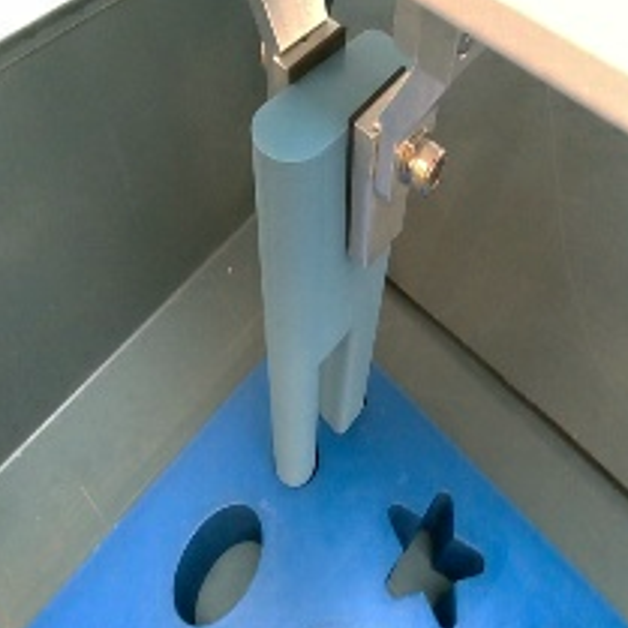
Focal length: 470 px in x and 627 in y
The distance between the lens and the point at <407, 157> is 0.110 meters.
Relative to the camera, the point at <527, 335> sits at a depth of 0.298 meters.
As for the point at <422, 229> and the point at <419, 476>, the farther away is the point at <422, 229>.
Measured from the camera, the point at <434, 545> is 0.251 meters away.
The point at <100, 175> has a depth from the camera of 0.274 meters.
